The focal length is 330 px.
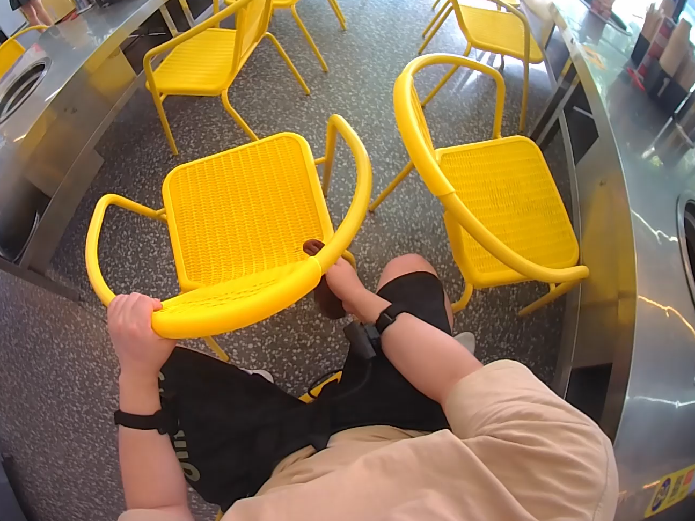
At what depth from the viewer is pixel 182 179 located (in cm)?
82.9

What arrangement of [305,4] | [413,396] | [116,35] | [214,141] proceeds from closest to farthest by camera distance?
1. [413,396]
2. [116,35]
3. [214,141]
4. [305,4]

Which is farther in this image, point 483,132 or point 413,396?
point 483,132

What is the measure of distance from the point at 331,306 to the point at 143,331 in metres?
0.376

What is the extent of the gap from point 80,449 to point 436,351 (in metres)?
1.396

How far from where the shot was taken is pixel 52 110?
2.225 ft

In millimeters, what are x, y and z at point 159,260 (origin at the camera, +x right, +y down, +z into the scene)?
(-749, 11, 1177)

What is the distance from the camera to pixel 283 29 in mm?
1780

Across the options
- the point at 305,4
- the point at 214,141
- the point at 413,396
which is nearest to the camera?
the point at 413,396

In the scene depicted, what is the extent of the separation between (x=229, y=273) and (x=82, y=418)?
1.002 m

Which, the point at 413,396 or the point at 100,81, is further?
the point at 100,81

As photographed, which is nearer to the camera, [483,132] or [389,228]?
[389,228]

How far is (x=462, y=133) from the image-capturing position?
147.3 cm

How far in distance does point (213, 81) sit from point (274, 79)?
64.7cm

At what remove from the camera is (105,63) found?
0.793 m

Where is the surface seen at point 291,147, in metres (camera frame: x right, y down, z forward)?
(-0.149, -0.309, 0.860)

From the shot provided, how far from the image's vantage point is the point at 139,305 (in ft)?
1.187

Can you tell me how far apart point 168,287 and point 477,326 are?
1.200 metres

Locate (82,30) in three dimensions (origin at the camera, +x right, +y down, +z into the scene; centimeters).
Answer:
(-137.8, -124.8, 101.1)

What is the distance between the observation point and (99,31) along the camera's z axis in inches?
40.63

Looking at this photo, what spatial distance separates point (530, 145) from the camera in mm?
907

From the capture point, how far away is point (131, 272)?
114.9 cm

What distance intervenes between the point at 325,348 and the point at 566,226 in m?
0.880
